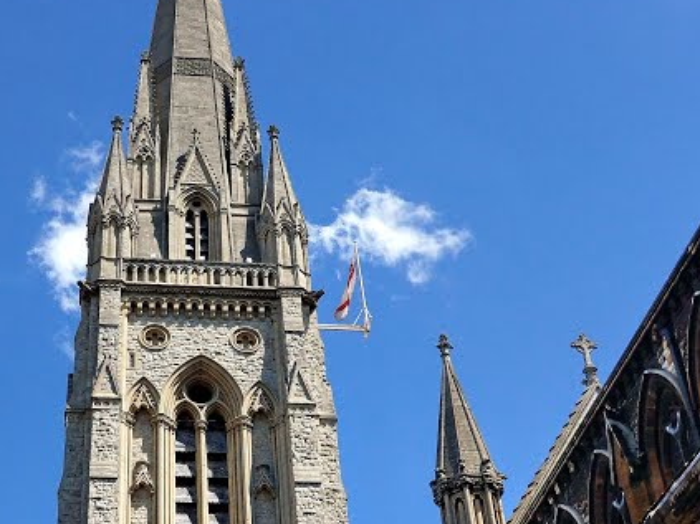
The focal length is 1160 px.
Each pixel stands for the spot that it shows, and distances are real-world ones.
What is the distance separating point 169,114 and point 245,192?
5.56m

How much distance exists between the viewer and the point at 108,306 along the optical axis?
3891 cm

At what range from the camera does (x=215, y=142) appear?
48.1 meters

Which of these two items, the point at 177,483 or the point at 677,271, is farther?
the point at 177,483

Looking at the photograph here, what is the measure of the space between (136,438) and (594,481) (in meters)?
17.7

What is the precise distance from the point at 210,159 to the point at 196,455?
14.0 meters

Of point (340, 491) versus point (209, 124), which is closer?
point (340, 491)

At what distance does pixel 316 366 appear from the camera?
39.7 meters

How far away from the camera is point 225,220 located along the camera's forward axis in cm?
4459

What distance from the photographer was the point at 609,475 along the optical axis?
78.8 feet

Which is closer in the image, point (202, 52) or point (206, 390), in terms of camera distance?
point (206, 390)

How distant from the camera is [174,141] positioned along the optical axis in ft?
155

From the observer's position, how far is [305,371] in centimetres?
3922

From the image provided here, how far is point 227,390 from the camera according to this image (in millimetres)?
38937

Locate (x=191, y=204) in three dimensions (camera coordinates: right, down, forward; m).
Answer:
(-6.20, -2.24, 45.06)

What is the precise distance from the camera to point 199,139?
4761 centimetres

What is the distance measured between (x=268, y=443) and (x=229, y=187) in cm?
1223

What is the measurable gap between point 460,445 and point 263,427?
671 cm

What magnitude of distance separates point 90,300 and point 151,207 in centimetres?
550

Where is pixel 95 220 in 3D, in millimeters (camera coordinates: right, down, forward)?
(-9426, -1530, 42487)

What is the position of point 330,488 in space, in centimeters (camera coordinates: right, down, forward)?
(-65, 720, 3655)

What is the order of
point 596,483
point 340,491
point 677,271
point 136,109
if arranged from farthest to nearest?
point 136,109
point 340,491
point 596,483
point 677,271

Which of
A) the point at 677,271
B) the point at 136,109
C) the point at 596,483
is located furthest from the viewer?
the point at 136,109
